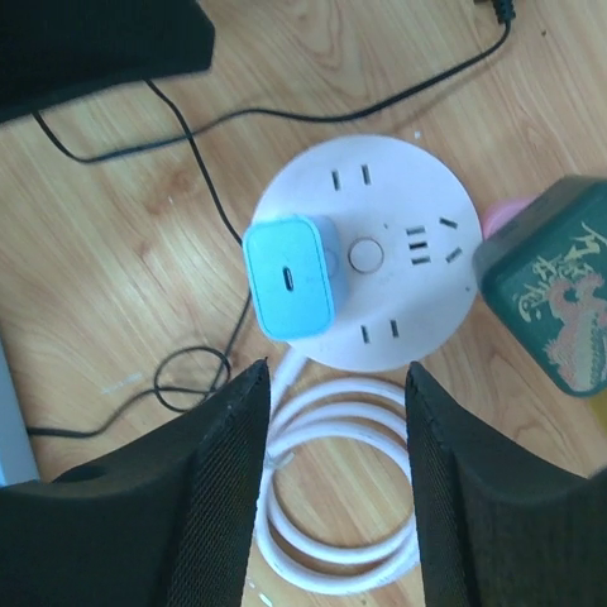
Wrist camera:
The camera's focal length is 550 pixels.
Question: Should the gripper head right in the camera's view if it wants to get sideways closer to the dark green cube at (593,287)?
1. no 2. yes
Answer: 2

Question: If a sideways scanning beam hits the light blue plug after the dark green cube at (593,287), is it travelling toward the left or right?
1. left 2. right
Answer: 1

